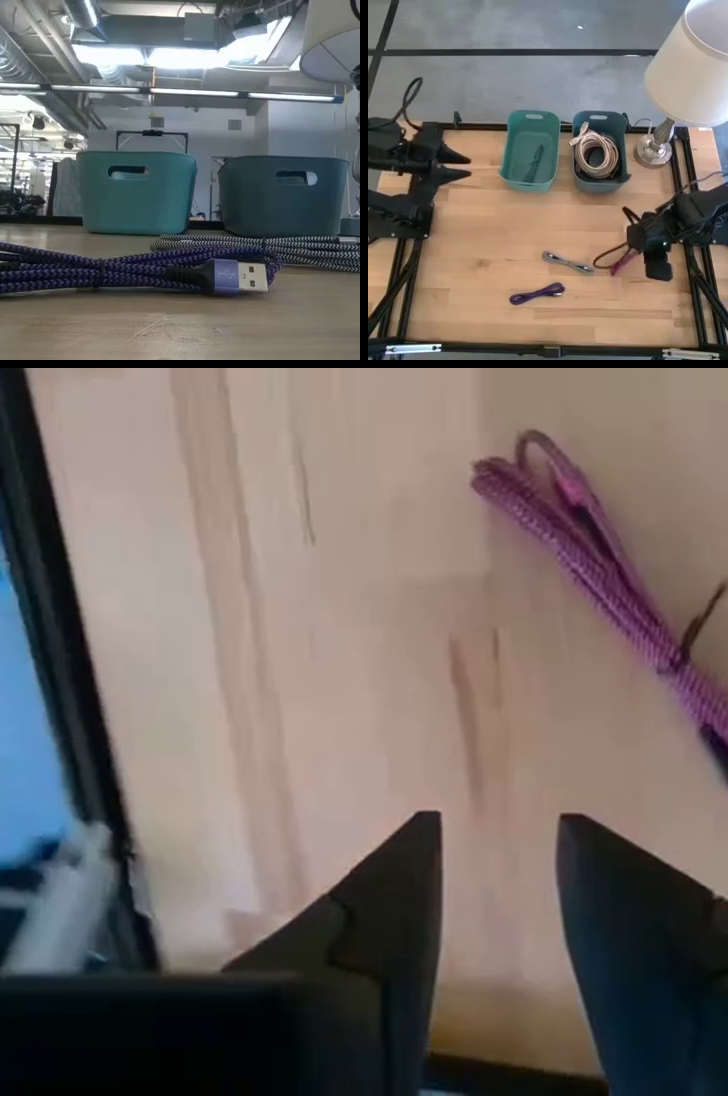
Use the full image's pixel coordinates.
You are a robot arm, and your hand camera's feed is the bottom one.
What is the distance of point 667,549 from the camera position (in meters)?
0.19

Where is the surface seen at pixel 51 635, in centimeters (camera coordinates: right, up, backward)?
(-13.4, 4.2, -30.2)

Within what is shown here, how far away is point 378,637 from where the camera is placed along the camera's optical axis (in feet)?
0.80

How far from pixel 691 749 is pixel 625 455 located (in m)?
0.10

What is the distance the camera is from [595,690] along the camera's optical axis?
216mm

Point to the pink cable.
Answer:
(660, 642)

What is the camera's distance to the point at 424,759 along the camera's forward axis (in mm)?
249

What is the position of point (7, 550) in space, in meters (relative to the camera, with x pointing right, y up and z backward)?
(-0.151, 0.077, -0.299)

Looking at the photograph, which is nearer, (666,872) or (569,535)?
(666,872)

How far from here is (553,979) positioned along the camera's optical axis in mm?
252

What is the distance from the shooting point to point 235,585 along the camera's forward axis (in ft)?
0.86

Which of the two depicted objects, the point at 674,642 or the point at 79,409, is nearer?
the point at 674,642

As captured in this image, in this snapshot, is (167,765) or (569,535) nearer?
(569,535)

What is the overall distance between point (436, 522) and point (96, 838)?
21.6 centimetres

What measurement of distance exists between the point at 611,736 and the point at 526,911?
0.254 ft

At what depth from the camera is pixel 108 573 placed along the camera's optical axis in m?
0.28

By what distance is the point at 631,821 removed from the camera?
8.76 inches

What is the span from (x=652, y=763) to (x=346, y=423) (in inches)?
6.15
